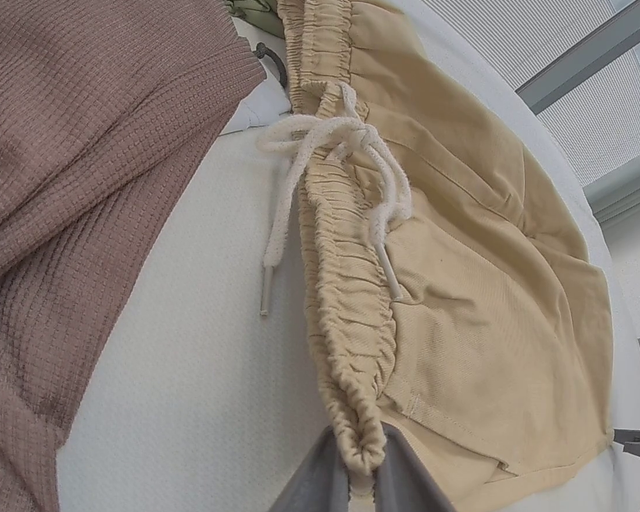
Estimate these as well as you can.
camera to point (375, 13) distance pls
Around 14.9 centimeters
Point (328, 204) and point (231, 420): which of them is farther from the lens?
Point (328, 204)
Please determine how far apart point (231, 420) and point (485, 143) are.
Around 18.9 centimeters
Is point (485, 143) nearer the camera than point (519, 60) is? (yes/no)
Yes
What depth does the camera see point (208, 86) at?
Around 11.4 centimeters
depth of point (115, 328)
Around 8.5 centimeters
